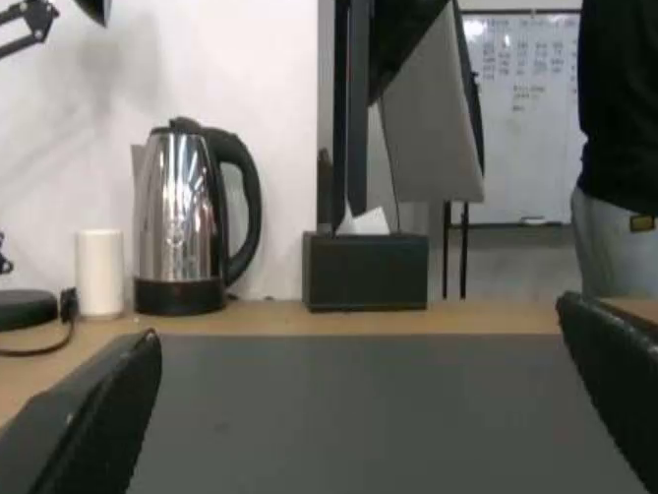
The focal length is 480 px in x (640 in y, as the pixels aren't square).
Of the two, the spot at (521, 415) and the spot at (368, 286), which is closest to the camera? spot at (521, 415)
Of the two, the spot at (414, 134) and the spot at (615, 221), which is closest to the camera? spot at (615, 221)
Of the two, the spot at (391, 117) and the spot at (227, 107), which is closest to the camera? spot at (227, 107)
